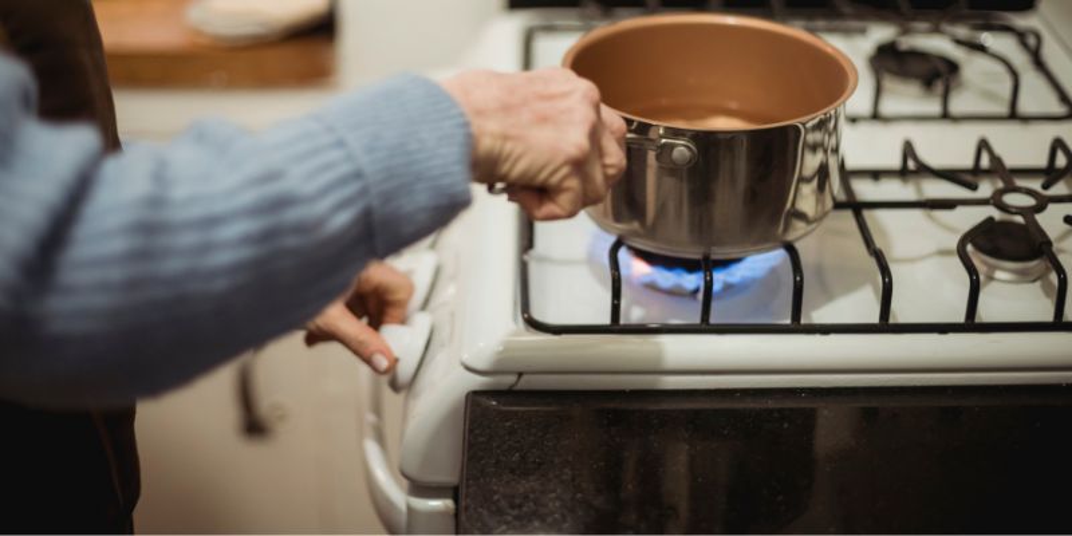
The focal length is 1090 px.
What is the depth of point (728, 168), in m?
0.72
